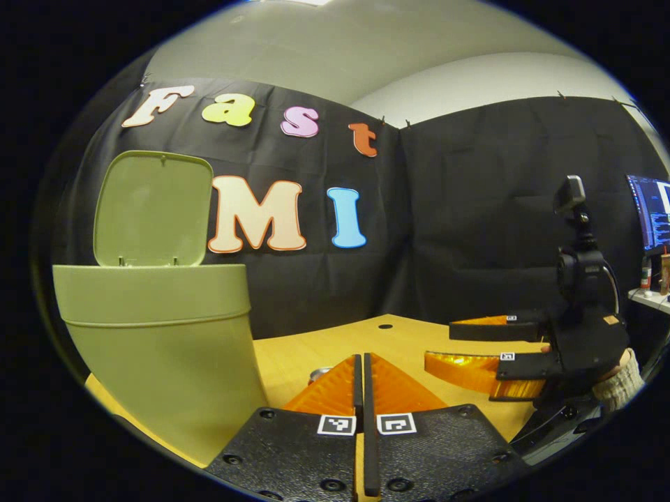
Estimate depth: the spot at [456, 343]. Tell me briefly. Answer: 539 millimeters, roughly.
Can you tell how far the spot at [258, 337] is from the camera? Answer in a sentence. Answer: The depth is 718 millimeters.
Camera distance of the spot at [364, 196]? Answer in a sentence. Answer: The camera is 1028 millimeters from the spot at [364, 196].
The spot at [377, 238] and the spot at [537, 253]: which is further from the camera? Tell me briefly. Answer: Farther: the spot at [377, 238]
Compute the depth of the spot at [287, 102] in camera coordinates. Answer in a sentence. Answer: It's about 863 millimeters away.
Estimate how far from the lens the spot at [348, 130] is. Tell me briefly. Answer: Somewhere near 1041 millimeters.
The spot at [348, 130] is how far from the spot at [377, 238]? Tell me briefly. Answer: approx 690 millimeters
